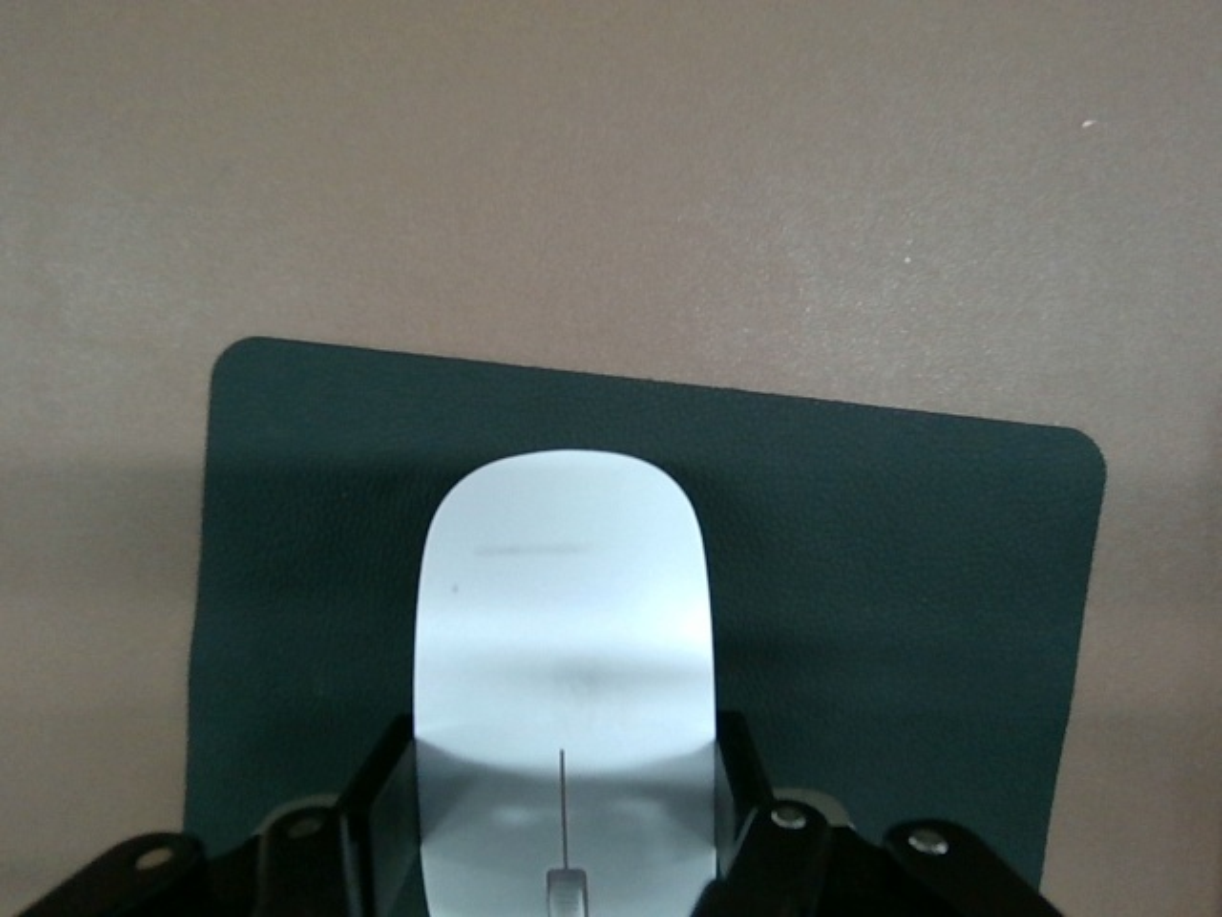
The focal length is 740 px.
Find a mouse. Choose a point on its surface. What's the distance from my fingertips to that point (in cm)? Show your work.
Where the fingertips would meet: pixel (570, 746), depth ≈ 16.4 cm
Mouse: pixel (566, 658), depth ≈ 14.0 cm
Ahead = object depth - fingertip depth = 14.0 - 16.4 = -2.4 cm
Right of the fingertips ≈ 0.1 cm
Down from the fingertips ≈ -2.6 cm
Straight-line distance = √(ahead² + right² + down²) = √((-2.4)² + 0.1² + (-2.6)²) = 3.5 cm
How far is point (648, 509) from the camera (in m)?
0.148
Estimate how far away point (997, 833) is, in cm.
17.9
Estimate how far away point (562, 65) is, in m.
0.165
